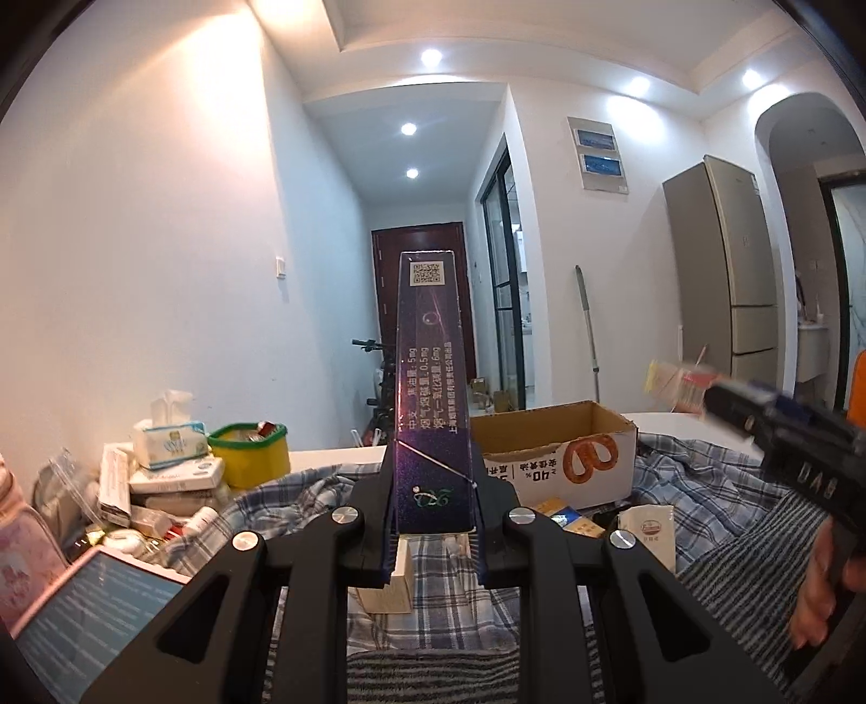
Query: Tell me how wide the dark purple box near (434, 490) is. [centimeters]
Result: My estimate is 2.1 centimeters.
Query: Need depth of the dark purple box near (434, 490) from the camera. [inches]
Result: 3.4 inches.
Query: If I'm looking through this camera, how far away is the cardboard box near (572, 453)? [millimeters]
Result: 335 millimeters or so.
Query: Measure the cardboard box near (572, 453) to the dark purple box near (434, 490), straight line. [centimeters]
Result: About 29.8 centimeters.
